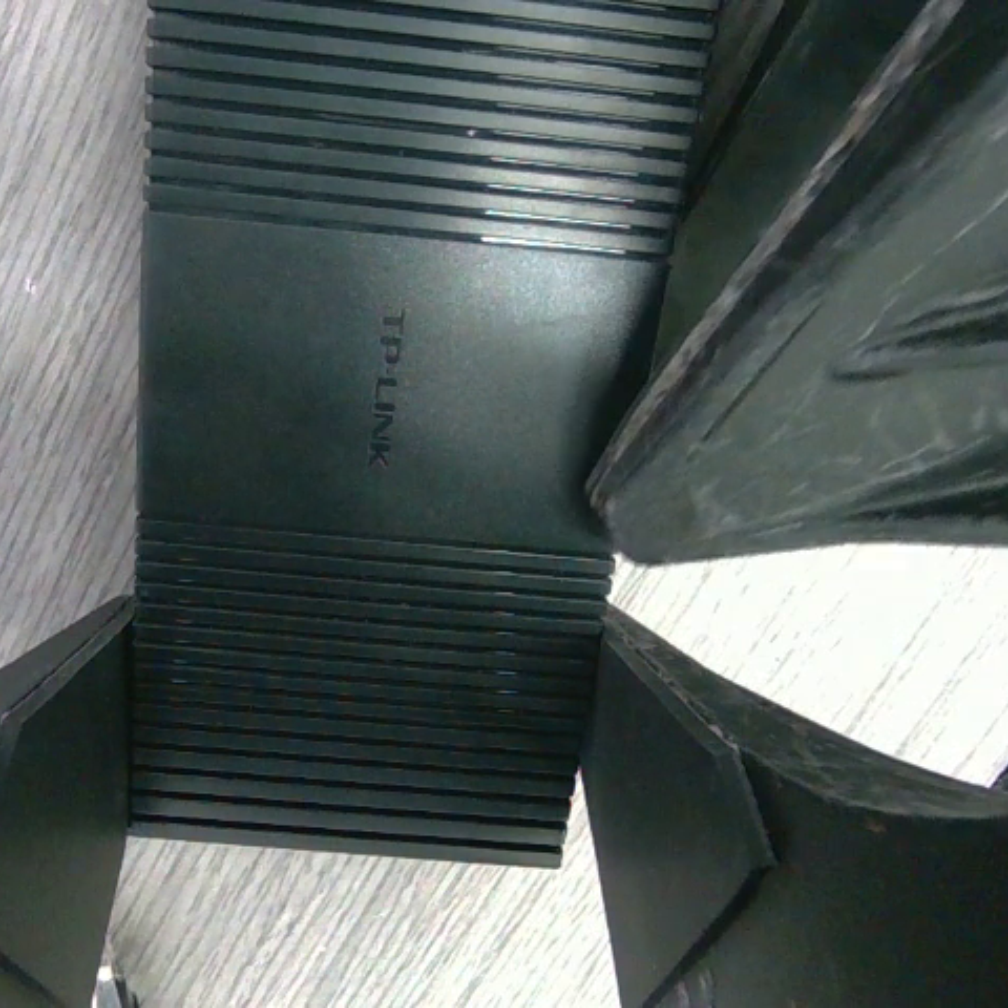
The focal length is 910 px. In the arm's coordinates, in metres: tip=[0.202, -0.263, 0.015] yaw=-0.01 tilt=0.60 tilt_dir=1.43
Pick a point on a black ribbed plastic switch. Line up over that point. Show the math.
Black ribbed plastic switch: pixel (374, 421)
Spot straight below the gripper: (352, 617)
Error right in the picture ≈ 0.002 m
Error up in the picture ≈ 0.038 m
Picture right, in the arm's axes = (cos(yaw), sin(yaw)) = (cos(-0.01), sin(-0.01)) = (1.000, -0.010)
Picture up, in the arm's axes = (-sin(yaw), cos(yaw)) = (0.010, 1.000)
Move = error right × picture right + error up × picture up = 0.002 × (1.000, -0.010) + 0.038 × (0.010, 1.000) = (0.002, 0.038) m
Goal = tip + move = (0.202, -0.263) + (0.002, 0.038) = (0.204, -0.225) m
Distance to move = √(0.002² + 0.038²) = 0.038 m
Lined up before moving (within 0.02 m)? 0.038 ≥ 0.02, so no
